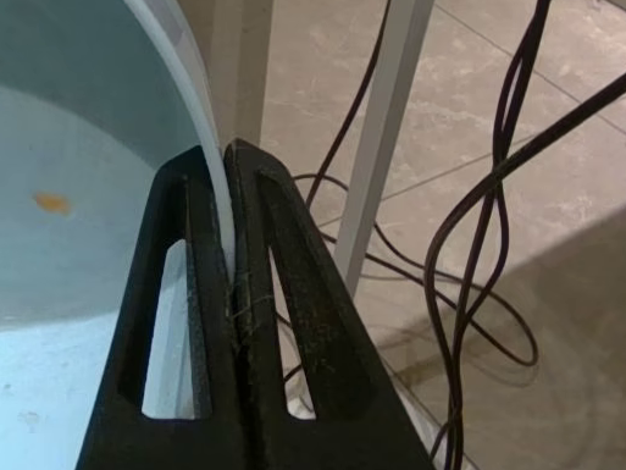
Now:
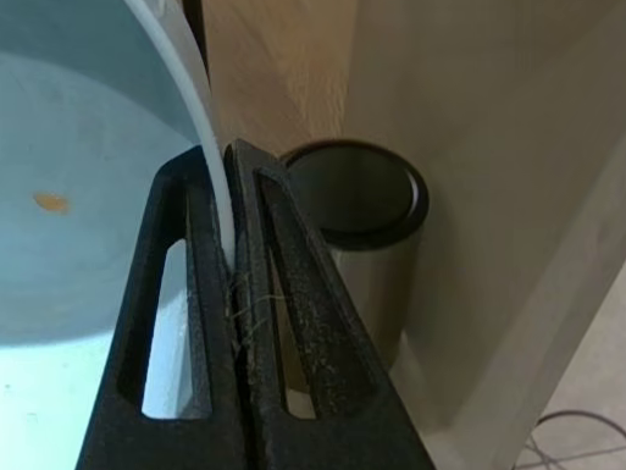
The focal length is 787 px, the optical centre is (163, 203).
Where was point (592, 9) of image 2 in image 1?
out of view
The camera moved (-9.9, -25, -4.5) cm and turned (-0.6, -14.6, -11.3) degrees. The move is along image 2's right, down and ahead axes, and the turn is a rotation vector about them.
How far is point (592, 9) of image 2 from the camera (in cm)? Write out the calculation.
In image 1: out of view, so can't triangulate
Depth by eye ~ 66.0 cm
